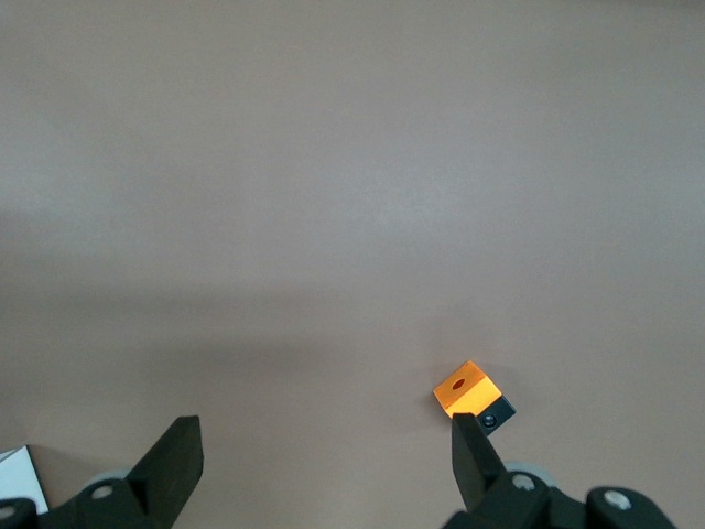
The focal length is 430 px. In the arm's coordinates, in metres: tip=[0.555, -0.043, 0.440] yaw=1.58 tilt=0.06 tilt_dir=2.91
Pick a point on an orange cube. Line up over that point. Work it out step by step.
Orange cube: pixel (466, 387)
Spot straight below the gripper: (340, 291)
Error right in the image ≈ 0.166 m
Error up in the image ≈ -0.124 m
Image right, in the arm's axes = (cos(yaw), sin(yaw)) = (cos(1.58), sin(1.58)) = (-0.009, 1.000)
Image up, in the arm's axes = (-sin(yaw), cos(yaw)) = (-1.000, -0.009)
Move = error right × image right + error up × image up = 0.166 × (-0.009, 1.000) + (-0.124) × (-1.000, -0.009) = (0.123, 0.167) m
New position = tip + move = (0.555, -0.043) + (0.123, 0.167) = (0.678, 0.124) m
Distance to move = √(0.123² + 0.167²) = 0.207 m
Lined up before the move (within 0.02 m)? 0.207 ≥ 0.02, so no
